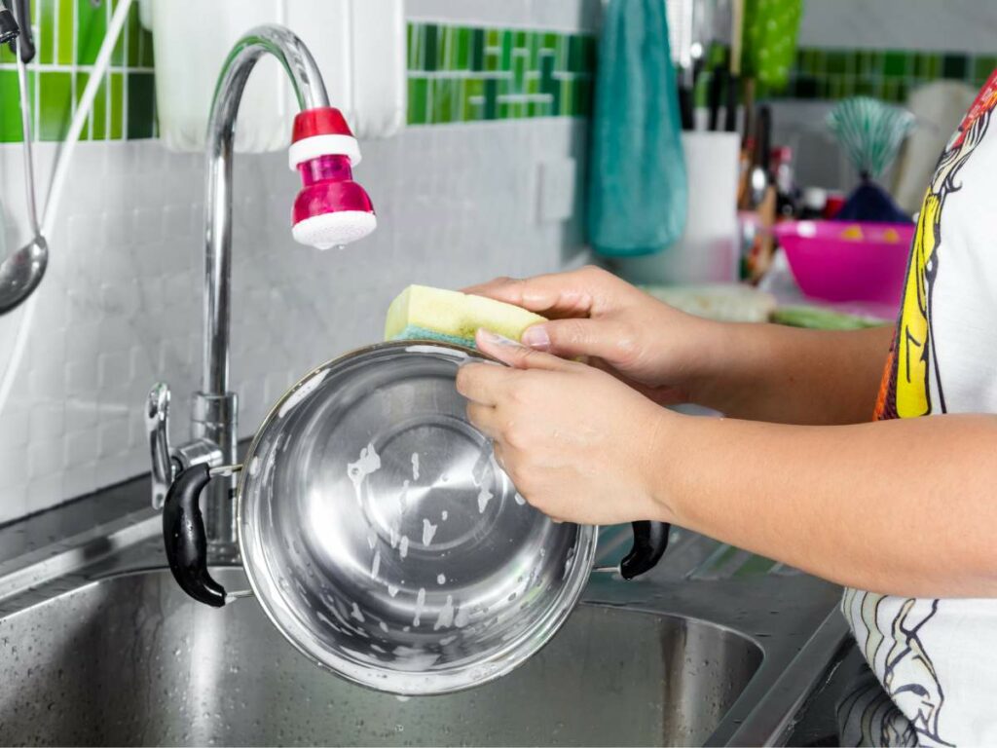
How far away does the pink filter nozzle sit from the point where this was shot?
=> Approx. 1.22 m.
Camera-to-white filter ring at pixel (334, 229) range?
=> Approx. 1.22 m.
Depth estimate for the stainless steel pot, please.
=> Approx. 1.33 m.
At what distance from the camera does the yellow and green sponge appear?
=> Approx. 1.30 m.
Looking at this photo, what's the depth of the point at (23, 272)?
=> Approx. 1.41 m.
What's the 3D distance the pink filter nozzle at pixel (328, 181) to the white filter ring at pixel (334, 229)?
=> Approx. 0.03 m.
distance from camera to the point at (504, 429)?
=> Approx. 1.21 m.
